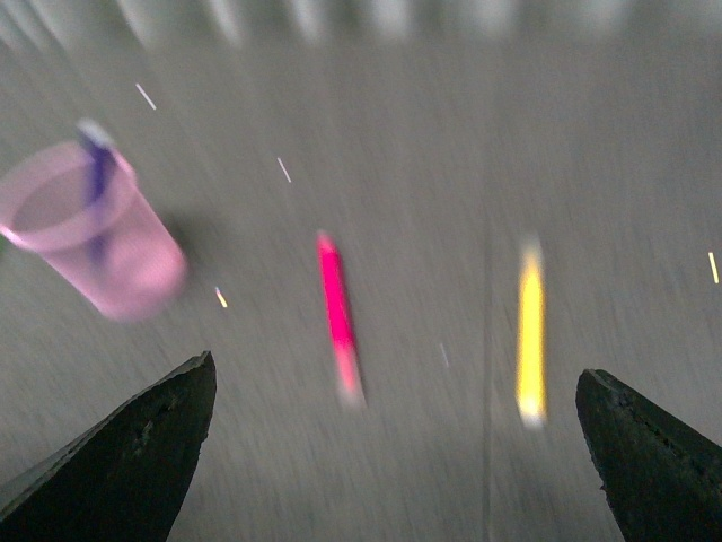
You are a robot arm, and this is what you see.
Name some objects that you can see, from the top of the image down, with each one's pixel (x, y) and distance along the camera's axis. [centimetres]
pink marker: [341, 332]; 28.1 cm
yellow marker: [530, 373]; 25.9 cm

